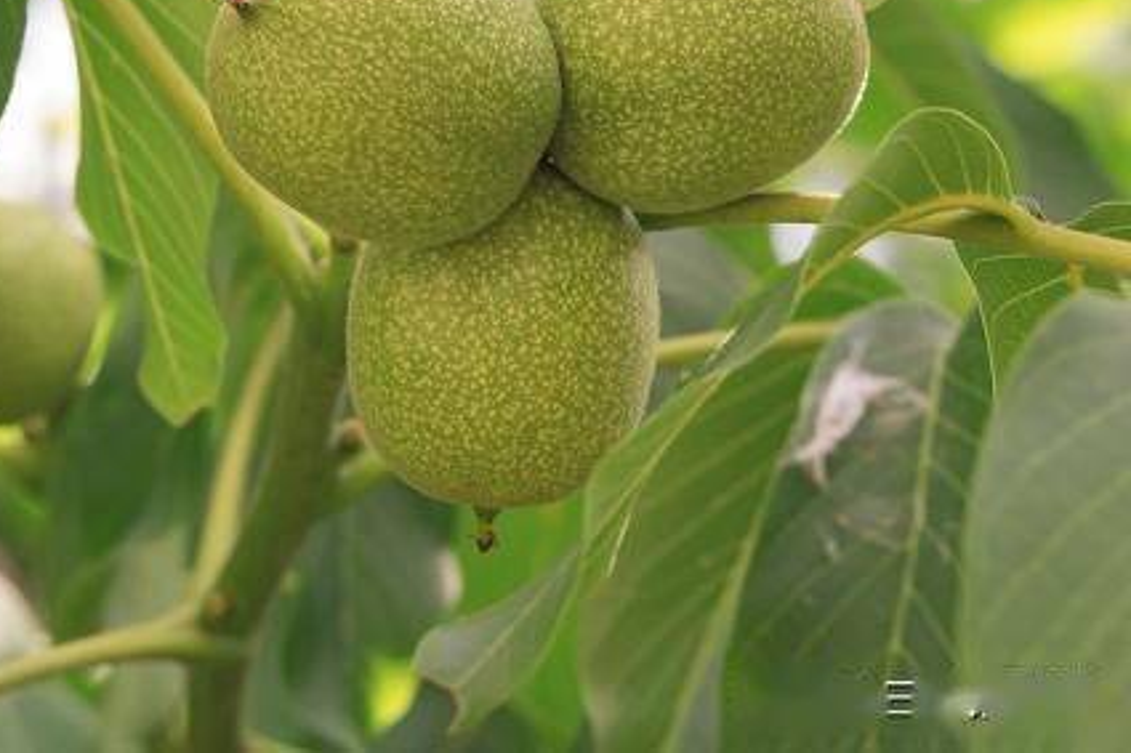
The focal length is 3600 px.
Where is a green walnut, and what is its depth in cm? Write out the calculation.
Location: (384, 81)
Edge pixels: (227, 1), (538, 160)
Size in pixels = sqrt((538 - 227)^2 + (160 - 1)^2) = 349 px
Physical size ≈ 4.8 cm
Depth = focal length * physical size / size in pixels = 3600 * 4.8 / 349 = 49.5 cm
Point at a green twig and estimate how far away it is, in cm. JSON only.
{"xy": [179, 97], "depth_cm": 53.7}
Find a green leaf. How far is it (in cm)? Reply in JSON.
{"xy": [176, 3], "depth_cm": 55.5}
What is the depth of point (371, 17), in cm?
48.9
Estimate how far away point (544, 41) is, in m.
0.50
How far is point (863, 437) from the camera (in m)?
0.55
